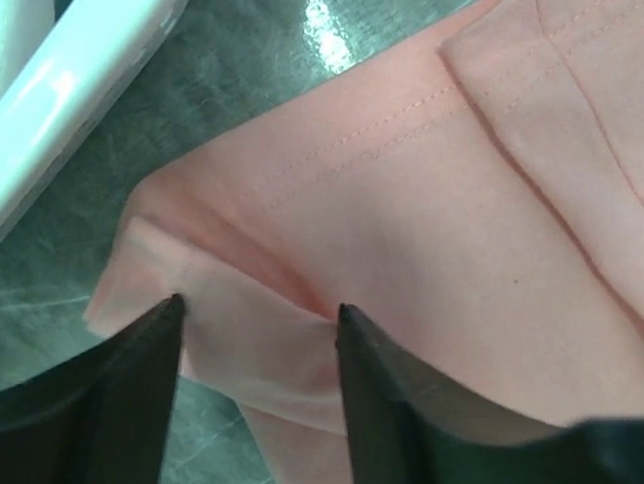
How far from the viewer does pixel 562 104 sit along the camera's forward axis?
0.155 m

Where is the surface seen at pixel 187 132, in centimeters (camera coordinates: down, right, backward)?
(-3.2, -4.0, -15.6)

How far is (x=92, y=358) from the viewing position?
0.319 feet

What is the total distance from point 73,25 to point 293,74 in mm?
92

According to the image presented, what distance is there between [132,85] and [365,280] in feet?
0.295

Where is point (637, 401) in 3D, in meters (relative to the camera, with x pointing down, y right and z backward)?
(0.050, 0.098, -0.173)

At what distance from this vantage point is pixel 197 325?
6.41 inches

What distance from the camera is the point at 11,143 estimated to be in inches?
2.78

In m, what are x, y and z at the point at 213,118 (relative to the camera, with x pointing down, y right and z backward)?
(-0.036, -0.032, -0.156)

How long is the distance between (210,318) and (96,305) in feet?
0.123

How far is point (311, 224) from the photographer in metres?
0.160

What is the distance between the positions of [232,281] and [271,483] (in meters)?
0.073

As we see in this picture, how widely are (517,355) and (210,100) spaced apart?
12.1cm

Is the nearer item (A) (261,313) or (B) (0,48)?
(B) (0,48)

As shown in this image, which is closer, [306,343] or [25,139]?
[25,139]

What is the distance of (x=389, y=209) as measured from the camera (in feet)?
0.524

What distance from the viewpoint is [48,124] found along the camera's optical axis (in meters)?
0.070

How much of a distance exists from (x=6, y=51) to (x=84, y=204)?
8.7 centimetres

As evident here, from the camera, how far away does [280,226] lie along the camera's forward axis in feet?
0.523

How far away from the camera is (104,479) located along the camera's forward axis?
0.082 m

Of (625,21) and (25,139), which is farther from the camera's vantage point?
(625,21)
